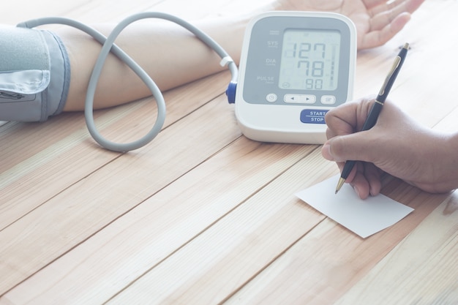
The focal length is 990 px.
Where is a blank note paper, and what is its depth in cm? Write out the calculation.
Location: (353, 208)
Opposite edges: (298, 193), (400, 219)
Span in the image = √((400 - 298)² + (219 - 193)²) = 105 px
Real span ≈ 9.0 cm
Distance = focal length · real span / span in the image = 990 · 9.0 / 105 = 84.9 cm
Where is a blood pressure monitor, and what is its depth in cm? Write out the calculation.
Location: (293, 74)
Opposite edges: (260, 140), (327, 13)
Span in the image = √((327 - 260)² + (140 - 13)²) = 144 px
Real span ≈ 14.0 cm
Distance = focal length · real span / span in the image = 990 · 14.0 / 144 = 96.2 cm
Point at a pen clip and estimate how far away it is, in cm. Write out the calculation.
Location: (390, 74)
Opposite edges: (380, 95), (399, 56)
Span in the image = √((399 - 380)² + (95 - 56)²) = 43 px
Real span ≈ 3.6 cm
Distance = focal length · real span / span in the image = 990 · 3.6 / 43 = 82.9 cm
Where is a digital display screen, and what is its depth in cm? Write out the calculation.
Location: (309, 60)
Opposite edges: (290, 88), (331, 30)
Span in the image = √((331 - 290)² + (88 - 30)²) = 71 px
Real span ≈ 7.0 cm
Distance = focal length · real span / span in the image = 990 · 7.0 / 71 = 97.6 cm
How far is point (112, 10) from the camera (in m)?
1.229
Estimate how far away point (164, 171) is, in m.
0.904
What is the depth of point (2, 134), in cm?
97.6
